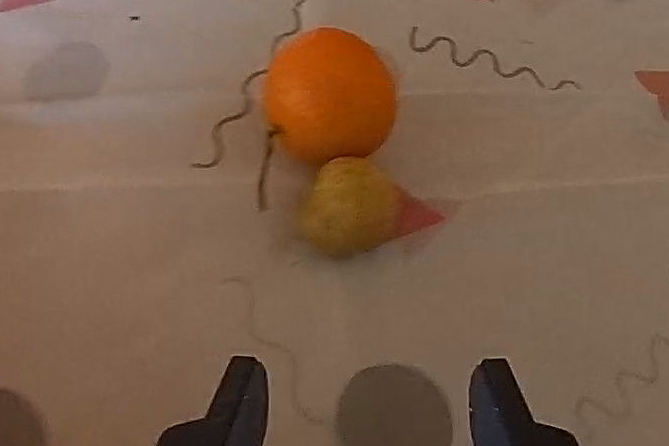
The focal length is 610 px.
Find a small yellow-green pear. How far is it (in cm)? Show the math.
Position in the image: (343, 208)
Edges: (326, 256), (376, 166)
Size in the image = √((376 − 326)² + (256 − 166)²) = 103 px
Real size ≈ 2.8 cm
Distance = focal length × real size / size in the image = 610 × 2.8 / 103 = 16.6 cm
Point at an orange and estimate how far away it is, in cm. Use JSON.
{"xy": [332, 93], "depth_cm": 16.5}
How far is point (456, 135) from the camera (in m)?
0.205
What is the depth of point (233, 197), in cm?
17.8
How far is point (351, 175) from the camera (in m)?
0.163
